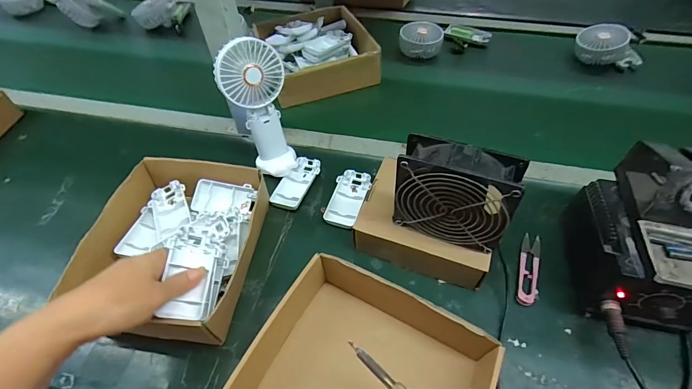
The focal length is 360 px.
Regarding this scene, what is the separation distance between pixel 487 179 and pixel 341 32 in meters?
0.508

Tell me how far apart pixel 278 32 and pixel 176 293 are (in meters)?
0.561

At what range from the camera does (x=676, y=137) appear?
57.1 cm

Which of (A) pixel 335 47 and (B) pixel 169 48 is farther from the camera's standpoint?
(B) pixel 169 48

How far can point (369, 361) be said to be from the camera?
0.312 m

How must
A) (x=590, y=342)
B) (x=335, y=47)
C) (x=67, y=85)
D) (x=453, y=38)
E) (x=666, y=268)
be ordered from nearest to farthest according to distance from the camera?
(x=666, y=268) < (x=590, y=342) < (x=335, y=47) < (x=453, y=38) < (x=67, y=85)

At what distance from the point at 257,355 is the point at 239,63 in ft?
1.157

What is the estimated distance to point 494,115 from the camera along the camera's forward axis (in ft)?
2.497

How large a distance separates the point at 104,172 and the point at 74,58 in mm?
590

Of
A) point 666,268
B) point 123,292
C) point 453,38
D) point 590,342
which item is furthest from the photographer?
point 453,38

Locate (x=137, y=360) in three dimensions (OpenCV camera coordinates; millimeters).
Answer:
(-235, 187, 405)

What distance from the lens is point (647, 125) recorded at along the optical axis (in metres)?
0.597

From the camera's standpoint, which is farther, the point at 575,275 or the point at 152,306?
the point at 575,275

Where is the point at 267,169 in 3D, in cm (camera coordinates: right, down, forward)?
(-12.0, -3.7, 54.9)

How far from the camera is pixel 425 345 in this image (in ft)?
1.343

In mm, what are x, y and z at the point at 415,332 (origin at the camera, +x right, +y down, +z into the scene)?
(80, 159, 416)

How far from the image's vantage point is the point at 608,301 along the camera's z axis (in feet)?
1.281

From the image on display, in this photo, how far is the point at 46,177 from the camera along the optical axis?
569mm

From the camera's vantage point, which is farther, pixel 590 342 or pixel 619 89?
pixel 619 89

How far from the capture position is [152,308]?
321mm

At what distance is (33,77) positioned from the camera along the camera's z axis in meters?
1.036

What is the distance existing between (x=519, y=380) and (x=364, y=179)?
12.39 inches

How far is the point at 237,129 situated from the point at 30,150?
351mm
